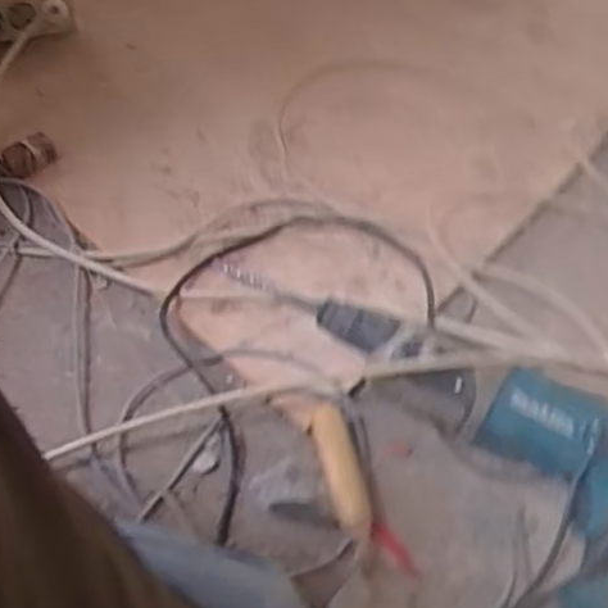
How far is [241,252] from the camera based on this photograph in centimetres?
94.7

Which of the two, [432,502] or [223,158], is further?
[223,158]

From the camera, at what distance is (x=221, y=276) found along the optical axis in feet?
3.01

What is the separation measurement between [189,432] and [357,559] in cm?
20.3

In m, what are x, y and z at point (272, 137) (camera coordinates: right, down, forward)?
(-0.039, -0.206, 1.037)

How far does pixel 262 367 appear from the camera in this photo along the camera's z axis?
87.5cm

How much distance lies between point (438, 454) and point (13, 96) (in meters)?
0.69

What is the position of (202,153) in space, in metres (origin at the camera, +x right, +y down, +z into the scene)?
(-0.126, -0.186, 1.028)

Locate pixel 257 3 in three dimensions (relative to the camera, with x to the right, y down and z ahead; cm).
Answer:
(-7.2, -46.2, 127.4)

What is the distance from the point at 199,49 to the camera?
1285 mm

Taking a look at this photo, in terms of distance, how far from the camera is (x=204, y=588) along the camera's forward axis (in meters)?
0.50

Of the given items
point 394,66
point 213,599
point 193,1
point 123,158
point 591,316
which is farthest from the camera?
point 193,1

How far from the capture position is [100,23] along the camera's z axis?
4.413 ft

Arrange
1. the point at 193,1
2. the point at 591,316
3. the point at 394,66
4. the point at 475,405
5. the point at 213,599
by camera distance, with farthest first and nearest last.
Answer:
1. the point at 193,1
2. the point at 394,66
3. the point at 591,316
4. the point at 475,405
5. the point at 213,599

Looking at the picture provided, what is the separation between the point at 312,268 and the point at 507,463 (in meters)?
0.29

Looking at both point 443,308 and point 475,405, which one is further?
point 443,308

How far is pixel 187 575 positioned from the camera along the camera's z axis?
50.5cm

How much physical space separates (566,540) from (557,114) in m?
0.55

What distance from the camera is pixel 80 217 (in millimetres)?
973

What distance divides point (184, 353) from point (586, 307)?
0.43m

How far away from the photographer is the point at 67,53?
1.09 meters

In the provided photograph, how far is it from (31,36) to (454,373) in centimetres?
71.2
